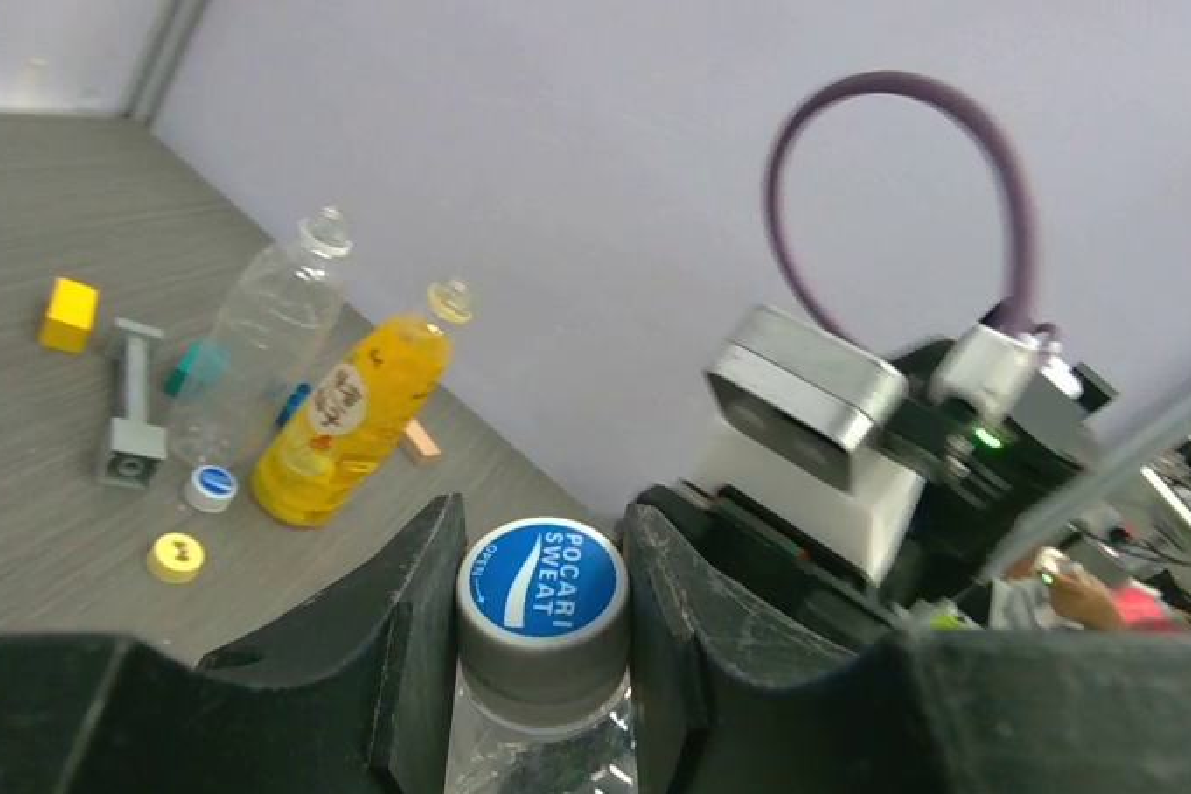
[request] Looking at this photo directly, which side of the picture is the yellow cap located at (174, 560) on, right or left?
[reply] left
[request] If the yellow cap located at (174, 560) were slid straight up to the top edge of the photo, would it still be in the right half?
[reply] no
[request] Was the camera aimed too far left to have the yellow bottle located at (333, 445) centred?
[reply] no
